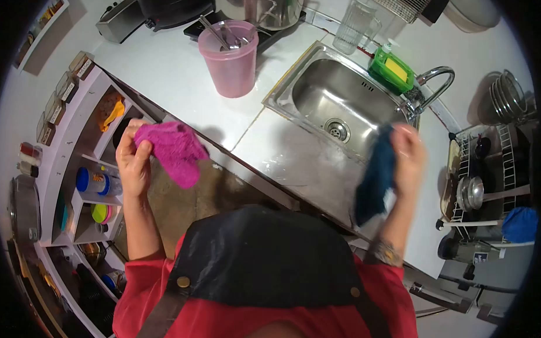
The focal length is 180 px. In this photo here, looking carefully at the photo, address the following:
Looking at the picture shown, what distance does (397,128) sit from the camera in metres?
0.20

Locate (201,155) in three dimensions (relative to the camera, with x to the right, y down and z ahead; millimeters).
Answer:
(-110, -22, 271)

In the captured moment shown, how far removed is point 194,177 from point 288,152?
216 millimetres

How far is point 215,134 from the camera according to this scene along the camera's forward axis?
0.41m

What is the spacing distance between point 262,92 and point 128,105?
38.03 inches

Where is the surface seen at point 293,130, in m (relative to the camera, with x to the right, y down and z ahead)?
(0.053, -0.090, 0.420)

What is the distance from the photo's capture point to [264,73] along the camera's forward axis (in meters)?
0.45

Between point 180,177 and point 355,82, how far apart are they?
24.32 inches

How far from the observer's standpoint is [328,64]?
48.4 centimetres

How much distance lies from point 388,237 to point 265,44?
0.56 m

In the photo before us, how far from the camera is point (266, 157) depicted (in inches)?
15.97

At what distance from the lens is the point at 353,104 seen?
63.2cm

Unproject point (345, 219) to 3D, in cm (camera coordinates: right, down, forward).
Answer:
(18.1, 12.1, 39.5)

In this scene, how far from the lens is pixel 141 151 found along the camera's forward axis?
0.19 m

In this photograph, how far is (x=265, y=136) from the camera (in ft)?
1.36

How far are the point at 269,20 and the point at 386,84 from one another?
1.444 feet

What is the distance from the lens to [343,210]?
0.40 metres
